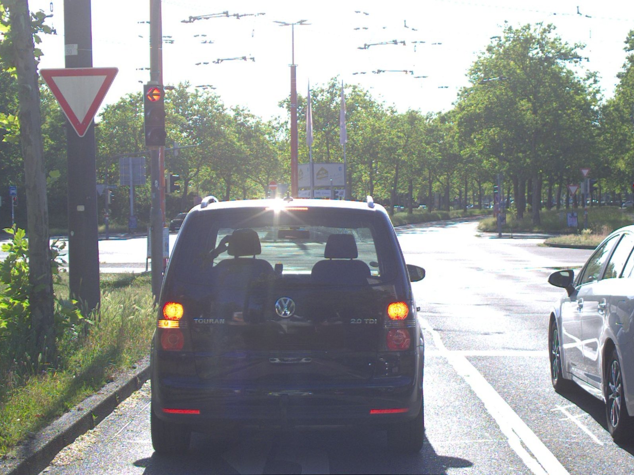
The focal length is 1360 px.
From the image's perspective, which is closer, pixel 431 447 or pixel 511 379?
pixel 431 447

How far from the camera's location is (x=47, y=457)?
26.3ft

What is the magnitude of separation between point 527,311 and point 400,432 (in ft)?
46.8

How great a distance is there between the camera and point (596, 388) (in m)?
10.2

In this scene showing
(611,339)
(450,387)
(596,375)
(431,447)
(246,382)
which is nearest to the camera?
(246,382)

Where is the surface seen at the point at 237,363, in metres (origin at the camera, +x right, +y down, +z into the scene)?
(-0.47, 0.74, 8.01)

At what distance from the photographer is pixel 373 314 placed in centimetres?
802

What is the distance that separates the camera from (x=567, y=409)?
35.7 ft

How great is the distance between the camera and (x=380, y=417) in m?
7.99

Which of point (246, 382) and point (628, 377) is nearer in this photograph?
point (246, 382)

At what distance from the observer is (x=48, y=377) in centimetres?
1091

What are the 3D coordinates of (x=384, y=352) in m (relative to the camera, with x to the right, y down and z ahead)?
(0.39, 0.67, 7.97)

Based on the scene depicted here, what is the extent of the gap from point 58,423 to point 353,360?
2348mm

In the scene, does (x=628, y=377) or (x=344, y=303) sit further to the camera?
(x=628, y=377)

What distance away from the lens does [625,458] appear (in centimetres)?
861

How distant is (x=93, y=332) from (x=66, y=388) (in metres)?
3.05

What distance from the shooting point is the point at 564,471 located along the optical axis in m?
8.18

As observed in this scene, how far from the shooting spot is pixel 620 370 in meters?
9.29

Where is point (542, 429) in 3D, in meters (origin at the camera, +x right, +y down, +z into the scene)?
(1.62, 1.37, 9.74)

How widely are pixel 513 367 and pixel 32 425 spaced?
6140 mm

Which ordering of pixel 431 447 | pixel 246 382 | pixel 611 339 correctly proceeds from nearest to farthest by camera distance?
pixel 246 382, pixel 431 447, pixel 611 339

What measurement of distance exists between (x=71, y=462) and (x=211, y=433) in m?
0.87

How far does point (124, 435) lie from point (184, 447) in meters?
1.19
